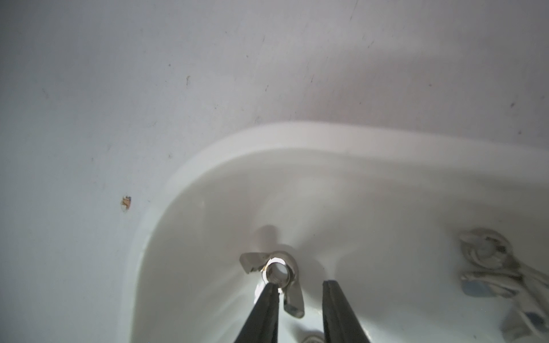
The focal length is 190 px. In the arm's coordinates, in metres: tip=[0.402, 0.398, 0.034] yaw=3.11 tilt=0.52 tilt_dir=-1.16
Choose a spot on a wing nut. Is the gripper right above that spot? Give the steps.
Wing nut: pixel (277, 271)
Where the gripper would land: (291, 280)
Gap right in the image ≈ -0.007 m
Gap up in the image ≈ 0.003 m
Image right, in the arm's axes = (cos(yaw), sin(yaw)) = (cos(3.11), sin(3.11)) = (-1.000, 0.032)
Image up, in the arm's axes = (-sin(yaw), cos(yaw)) = (-0.032, -1.000)
Move = gap right × image right + gap up × image up = -0.007 × (-1.000, 0.032) + 0.003 × (-0.032, -1.000) = (0.007, -0.003) m
New position = tip + move = (0.402, 0.398) + (0.007, -0.003) = (0.409, 0.395) m
Distance to move = √(0.007² + (-0.003)²) = 0.008 m
Lined up (within 0.02 m)? 0.008 < 0.02, so yes
